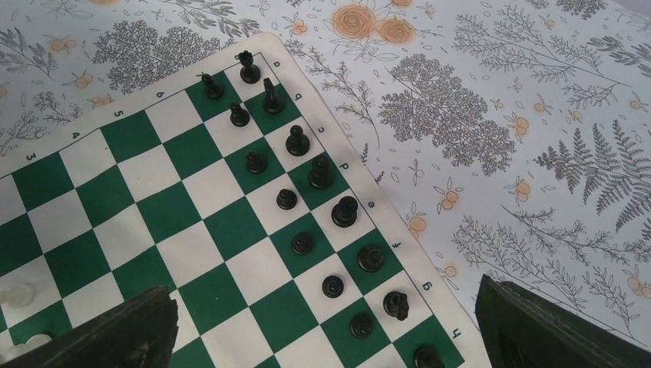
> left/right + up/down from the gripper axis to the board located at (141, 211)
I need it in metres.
left 0.149 metres and down 0.053 metres
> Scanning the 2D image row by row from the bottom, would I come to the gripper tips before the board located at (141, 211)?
yes
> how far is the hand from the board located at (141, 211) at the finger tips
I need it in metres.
0.214 metres
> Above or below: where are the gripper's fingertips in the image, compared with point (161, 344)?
above
